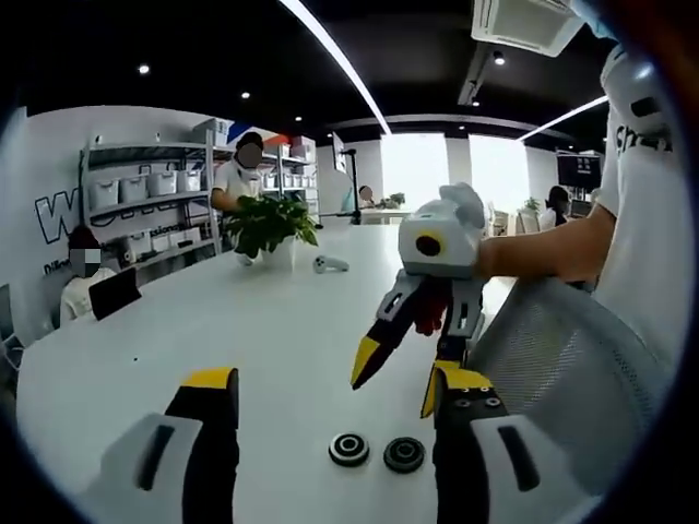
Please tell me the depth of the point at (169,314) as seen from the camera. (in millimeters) Its depth is about 520 mm.
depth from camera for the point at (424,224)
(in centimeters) Close to 18.0 cm.
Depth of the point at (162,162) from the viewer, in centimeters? It's roughly 194.1 cm from the lens.
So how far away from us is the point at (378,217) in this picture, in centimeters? Somewhere near 336.1 cm.
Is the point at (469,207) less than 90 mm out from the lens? No.
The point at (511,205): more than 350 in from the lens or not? No.
